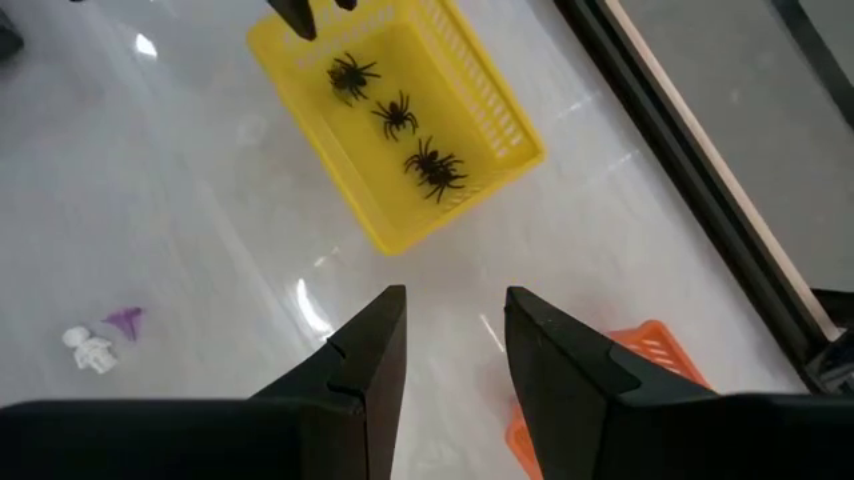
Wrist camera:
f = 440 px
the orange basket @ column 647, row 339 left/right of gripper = right
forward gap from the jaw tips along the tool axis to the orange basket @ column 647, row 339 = 0.129 m
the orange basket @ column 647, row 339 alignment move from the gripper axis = right 0.125 m; down 0.095 m
